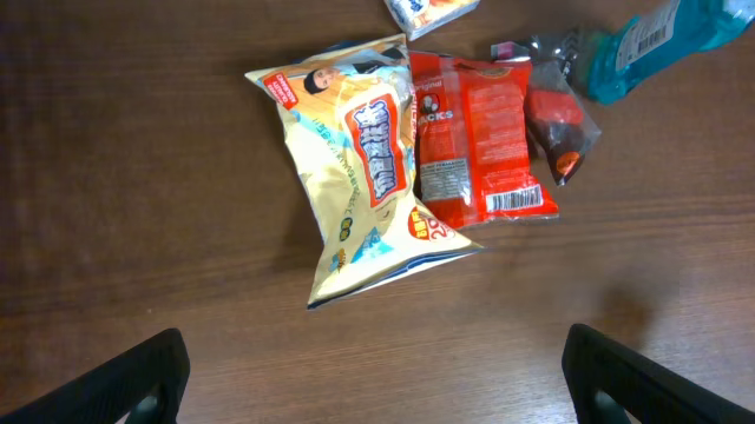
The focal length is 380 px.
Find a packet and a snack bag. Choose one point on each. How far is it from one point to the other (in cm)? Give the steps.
Packet: at (428, 17), depth: about 32.9 cm
Snack bag: at (342, 93), depth: about 28.5 cm
Difference in the image plane: about 10.6 cm
Depth difference = 32.9 - 28.5 = 4.4 cm
Total distance = sqrt(difference in the image plane^2 + depth difference^2) = sqrt(10.6^2 + 4.4^2) = 11.5 cm
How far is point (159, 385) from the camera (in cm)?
8.3
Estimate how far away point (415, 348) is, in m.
0.329
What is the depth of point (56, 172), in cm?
30.8
